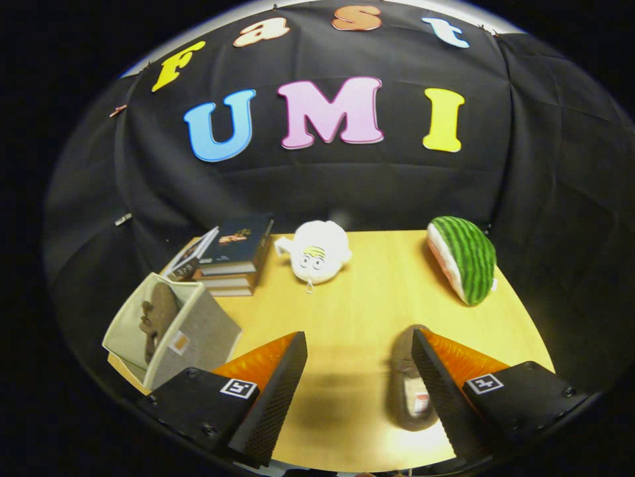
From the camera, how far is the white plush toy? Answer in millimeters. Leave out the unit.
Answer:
509
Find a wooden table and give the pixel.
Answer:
(354, 311)
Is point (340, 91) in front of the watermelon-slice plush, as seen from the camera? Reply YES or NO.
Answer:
NO
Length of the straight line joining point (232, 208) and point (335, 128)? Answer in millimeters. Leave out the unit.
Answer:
545
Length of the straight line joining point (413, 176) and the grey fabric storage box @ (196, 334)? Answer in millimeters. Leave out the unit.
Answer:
857
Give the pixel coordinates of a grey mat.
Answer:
Not in the image
